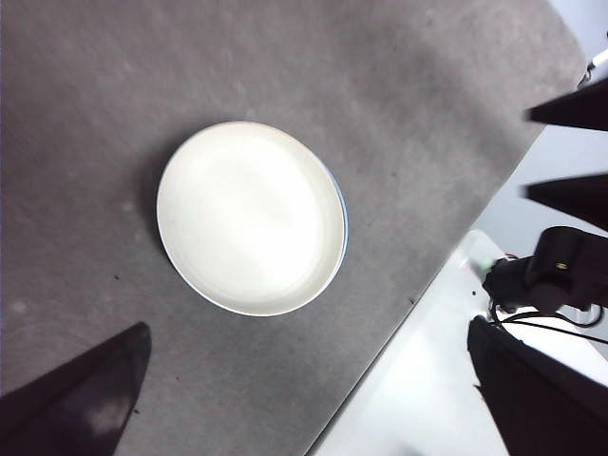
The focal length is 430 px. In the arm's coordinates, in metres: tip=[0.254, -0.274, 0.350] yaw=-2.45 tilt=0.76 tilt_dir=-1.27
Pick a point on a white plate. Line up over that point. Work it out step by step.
White plate: at (249, 217)
Going straight down, the gripper lands at: (197, 365)
Gap right in the picture ≈ 0.040 m
Gap up in the picture ≈ 0.151 m
Picture right, in the arm's axes = (cos(yaw), sin(yaw)) = (cos(-2.45), sin(-2.45)) = (-0.770, -0.638)
Picture up, in the arm's axes = (-sin(yaw), cos(yaw)) = (0.638, -0.770)
Move = gap right * picture right + gap up * picture up = 0.040 * (-0.770, -0.638) + 0.151 * (0.638, -0.770) = (0.066, -0.142) m
Target = tip + move = (0.254, -0.274) + (0.066, -0.142) = (0.320, -0.416) m
Distance to move = sqrt(0.066^2 + (-0.142)^2) = 0.157 m
Lined up before the move (within 0.02 m)? 0.157 >= 0.02, so no
